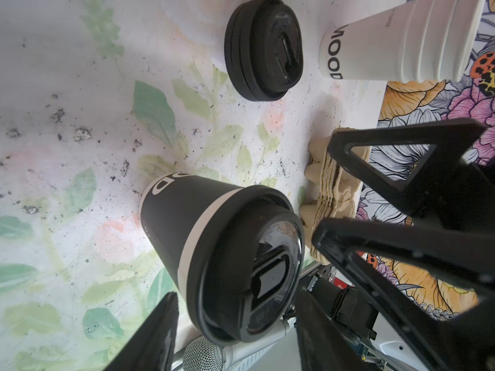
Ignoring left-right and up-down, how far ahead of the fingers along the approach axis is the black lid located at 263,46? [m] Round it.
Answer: 0.16 metres or so.
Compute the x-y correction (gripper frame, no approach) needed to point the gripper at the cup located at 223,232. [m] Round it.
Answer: To line the gripper up with the cup located at 223,232 in its own frame, it should move 0.01 metres left and 0.02 metres up.
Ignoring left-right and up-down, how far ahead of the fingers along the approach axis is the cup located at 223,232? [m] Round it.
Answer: 0.02 metres or so.
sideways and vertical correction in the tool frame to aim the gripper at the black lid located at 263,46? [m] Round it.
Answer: Move the gripper 0.02 metres right and 0.10 metres up.
